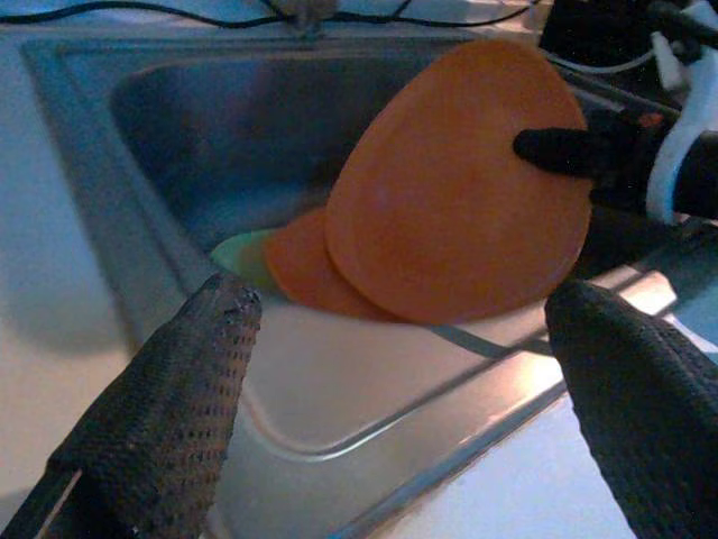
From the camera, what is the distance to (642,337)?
70mm

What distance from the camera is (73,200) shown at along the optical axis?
20.2 cm

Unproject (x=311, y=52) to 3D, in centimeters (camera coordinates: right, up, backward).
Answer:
(-5.3, 22.1, -45.9)

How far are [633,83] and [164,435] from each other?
620mm

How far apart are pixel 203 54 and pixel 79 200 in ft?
0.840

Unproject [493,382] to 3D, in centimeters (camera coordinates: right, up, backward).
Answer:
(4.5, -3.9, -15.7)

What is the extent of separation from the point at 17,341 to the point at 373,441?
0.117m

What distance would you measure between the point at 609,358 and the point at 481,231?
0.240m

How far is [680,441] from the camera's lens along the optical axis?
6.0 centimetres

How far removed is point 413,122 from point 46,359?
1.002 feet

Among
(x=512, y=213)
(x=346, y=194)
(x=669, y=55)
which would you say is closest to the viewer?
(x=669, y=55)

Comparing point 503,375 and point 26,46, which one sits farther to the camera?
point 26,46

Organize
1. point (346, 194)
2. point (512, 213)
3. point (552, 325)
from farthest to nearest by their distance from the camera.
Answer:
point (346, 194), point (512, 213), point (552, 325)

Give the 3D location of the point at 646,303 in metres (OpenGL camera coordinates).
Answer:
(0.133, -0.016, -0.210)

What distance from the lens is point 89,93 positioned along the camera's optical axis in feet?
0.997

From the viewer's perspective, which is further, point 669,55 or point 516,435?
point 669,55

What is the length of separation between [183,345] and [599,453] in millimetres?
74

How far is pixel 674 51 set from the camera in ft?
0.740

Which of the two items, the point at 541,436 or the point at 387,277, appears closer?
the point at 541,436

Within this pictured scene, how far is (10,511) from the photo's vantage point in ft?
0.355

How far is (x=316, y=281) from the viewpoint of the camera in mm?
346

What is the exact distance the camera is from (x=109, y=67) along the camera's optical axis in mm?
342

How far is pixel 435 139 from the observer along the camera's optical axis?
0.356 m
